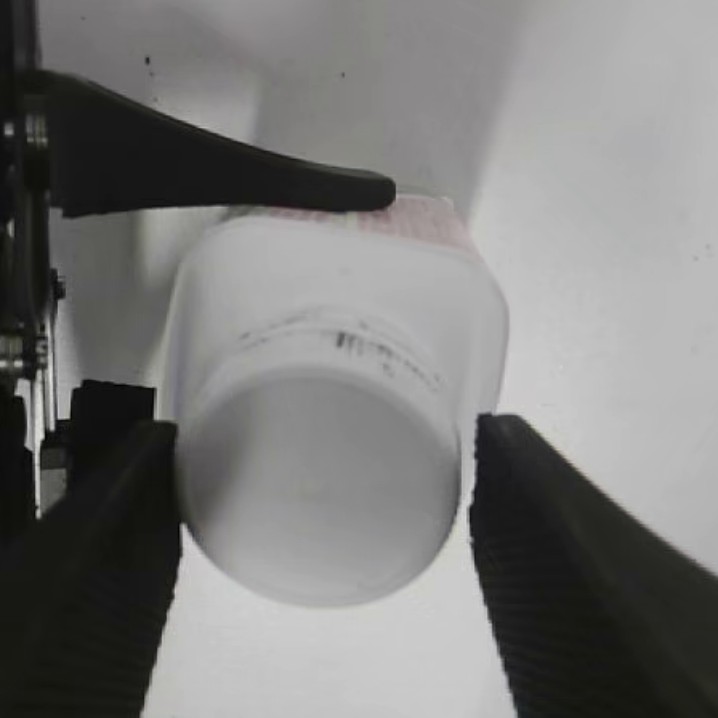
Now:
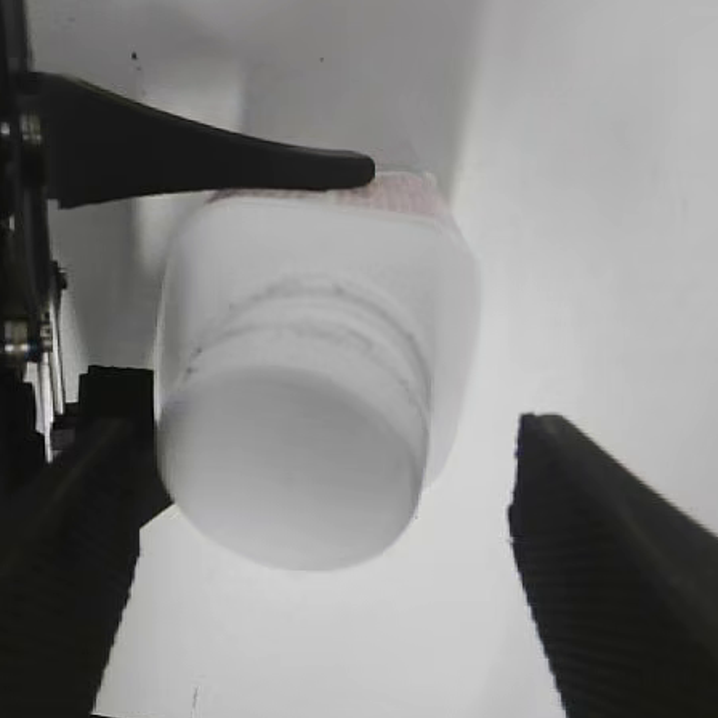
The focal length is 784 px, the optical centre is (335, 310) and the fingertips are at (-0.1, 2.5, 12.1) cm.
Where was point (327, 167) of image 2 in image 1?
[346, 187]
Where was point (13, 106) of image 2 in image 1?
[18, 106]
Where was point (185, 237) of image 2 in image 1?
[195, 257]
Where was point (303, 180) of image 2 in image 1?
[321, 200]
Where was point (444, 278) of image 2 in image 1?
[468, 312]
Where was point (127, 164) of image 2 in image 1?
[135, 175]
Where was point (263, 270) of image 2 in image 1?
[279, 296]
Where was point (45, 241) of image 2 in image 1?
[45, 249]
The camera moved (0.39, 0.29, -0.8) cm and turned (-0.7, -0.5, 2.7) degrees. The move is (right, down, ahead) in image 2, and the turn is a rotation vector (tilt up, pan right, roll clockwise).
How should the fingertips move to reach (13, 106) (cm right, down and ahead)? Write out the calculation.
Match in image 1: (18, 106)
Lens distortion: small
With the camera's turn undone = (18, 106) rotated by (0.7, 0.5, -2.7) degrees = (15, 112)
Shift in y = 112 - 106 = 6 px, too small to triangulate
Depth by eye ≈ 15.0 cm
Right of the camera = (x - centre x) × depth / focal length = (13 - 335) × 15.0 / 784 = -6.2 cm
Down from the camera = (y - centre y) × depth / focal length = (106 - 310) × 15.0 / 784 = -3.9 cm
Offset = (right, down, depth) - fingertips = (-6.2, -3.9, 15.0) - (-0.1, 2.5, 12.1) = (-6.1, -6.4, 2.9) cm
Would closing now pinch that exact spot? no
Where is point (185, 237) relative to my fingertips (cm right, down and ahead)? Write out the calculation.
Match in image 1: (195, 257)
Lens distortion: small, but the point shifts too little to triangulate reliably
Depth by eye ≈ 13.7 cm
Right of the camera = (x - centre x) × depth / focal length = (185 - 335) × 13.7 / 784 = -2.6 cm
Down from the camera = (y - centre y) × depth / focal length = (237 - 310) × 13.7 / 784 = -1.3 cm
Offset = (right, down, depth) - fingertips = (-2.6, -1.3, 13.7) - (-0.1, 2.5, 12.1) = (-2.5, -3.8, 1.6) cm
Would closing now pinch that exact spot? no
